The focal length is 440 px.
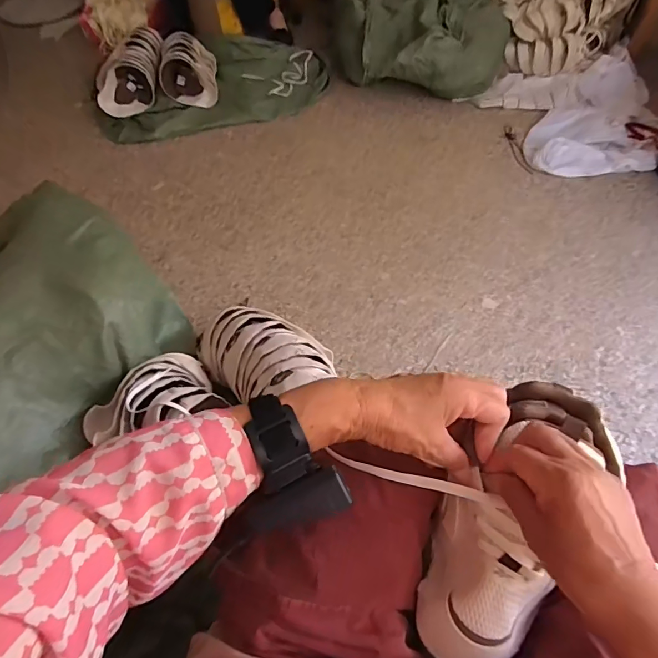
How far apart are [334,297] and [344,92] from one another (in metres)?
0.929

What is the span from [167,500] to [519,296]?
97.6 cm

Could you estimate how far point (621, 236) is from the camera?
1.169m

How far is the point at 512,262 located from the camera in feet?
3.675

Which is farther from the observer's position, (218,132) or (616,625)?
(218,132)

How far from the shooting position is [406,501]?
36.1 centimetres

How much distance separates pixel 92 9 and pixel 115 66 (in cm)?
47.0

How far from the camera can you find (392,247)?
45.63 inches

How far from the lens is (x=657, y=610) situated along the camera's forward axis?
0.792 feet

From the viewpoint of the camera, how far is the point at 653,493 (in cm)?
37.2

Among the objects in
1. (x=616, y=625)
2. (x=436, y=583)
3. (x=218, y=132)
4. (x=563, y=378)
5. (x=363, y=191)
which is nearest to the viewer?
(x=616, y=625)

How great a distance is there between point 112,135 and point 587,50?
165.8 centimetres

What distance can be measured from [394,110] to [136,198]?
897 millimetres

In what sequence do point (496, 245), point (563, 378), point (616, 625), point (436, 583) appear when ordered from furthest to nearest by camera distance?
1. point (496, 245)
2. point (563, 378)
3. point (436, 583)
4. point (616, 625)

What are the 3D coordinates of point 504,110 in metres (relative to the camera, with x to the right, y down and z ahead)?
(0.589, -0.732, 1.480)

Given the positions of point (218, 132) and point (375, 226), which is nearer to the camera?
point (375, 226)

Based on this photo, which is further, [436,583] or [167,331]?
[167,331]

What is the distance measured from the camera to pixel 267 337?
0.817 metres

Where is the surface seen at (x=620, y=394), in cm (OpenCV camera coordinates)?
(60.1, 13.5, 90.9)

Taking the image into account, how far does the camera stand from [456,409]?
32.7 cm

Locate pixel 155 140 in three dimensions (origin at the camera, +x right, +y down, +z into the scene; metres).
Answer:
(-0.563, -0.611, 1.428)

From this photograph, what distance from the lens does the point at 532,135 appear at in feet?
4.584

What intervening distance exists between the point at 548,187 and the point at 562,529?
125.9 centimetres
